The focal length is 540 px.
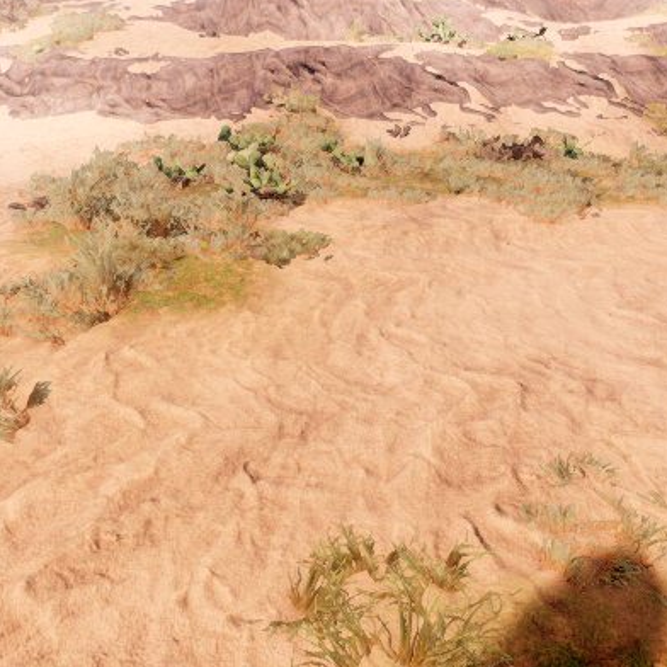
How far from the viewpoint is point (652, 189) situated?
565 centimetres

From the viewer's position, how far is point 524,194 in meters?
5.74

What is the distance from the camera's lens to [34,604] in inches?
62.9

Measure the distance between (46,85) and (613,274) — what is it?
11.2 meters

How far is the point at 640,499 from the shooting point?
71.7 inches

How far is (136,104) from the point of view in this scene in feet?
33.3

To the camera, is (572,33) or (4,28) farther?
(4,28)

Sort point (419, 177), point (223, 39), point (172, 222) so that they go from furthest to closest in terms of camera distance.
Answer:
point (223, 39), point (419, 177), point (172, 222)

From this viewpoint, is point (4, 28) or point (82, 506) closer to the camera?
point (82, 506)

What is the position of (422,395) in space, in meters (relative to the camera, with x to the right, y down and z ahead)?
(0.41, 0.27, 2.44)

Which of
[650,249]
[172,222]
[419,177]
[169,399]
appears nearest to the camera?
[169,399]

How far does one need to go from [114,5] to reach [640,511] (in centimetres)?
1602

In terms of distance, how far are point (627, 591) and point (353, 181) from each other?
19.0 ft

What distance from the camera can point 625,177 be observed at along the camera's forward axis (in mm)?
6162

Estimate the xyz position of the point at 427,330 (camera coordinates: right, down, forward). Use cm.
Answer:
(54, -2, 301)

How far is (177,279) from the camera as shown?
3.75 meters

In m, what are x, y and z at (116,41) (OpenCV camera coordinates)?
(-4.71, -6.42, 11.82)

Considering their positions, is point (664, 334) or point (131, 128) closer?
point (664, 334)

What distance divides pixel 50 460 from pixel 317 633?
4.29 feet

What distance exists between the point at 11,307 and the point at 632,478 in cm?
323

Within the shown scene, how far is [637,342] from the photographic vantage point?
9.31ft

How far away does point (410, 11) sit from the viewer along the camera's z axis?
12.5 meters

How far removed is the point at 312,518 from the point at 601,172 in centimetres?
705
